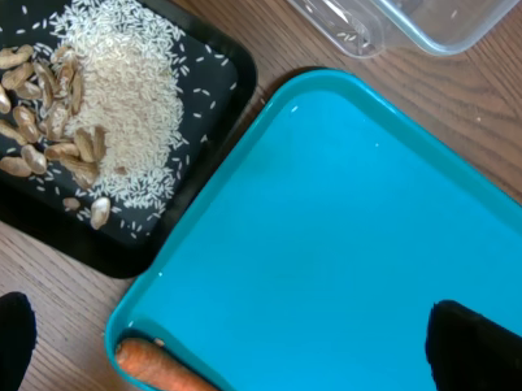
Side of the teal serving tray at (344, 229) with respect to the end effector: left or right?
In the photo, the teal serving tray at (344, 229) is found to the right of the gripper.
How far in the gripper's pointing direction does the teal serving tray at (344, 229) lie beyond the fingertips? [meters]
The gripper's remaining advance to be level with the teal serving tray at (344, 229) is 0.214 m.
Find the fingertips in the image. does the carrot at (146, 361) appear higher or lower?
In the image, the carrot at (146, 361) appears lower than the fingertips.
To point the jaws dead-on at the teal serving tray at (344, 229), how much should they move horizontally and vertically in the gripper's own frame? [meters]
To center the teal serving tray at (344, 229) on the tool axis, the gripper moves 0.091 m right and 0.123 m down.
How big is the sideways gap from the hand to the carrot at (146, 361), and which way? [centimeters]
Centering the tool tip on the carrot at (146, 361) calls for a sideways translation of 6.8 cm left.
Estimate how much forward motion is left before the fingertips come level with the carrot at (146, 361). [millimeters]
Along the gripper's pointing direction, the carrot at (146, 361) lies ahead of the fingertips by 160 mm.
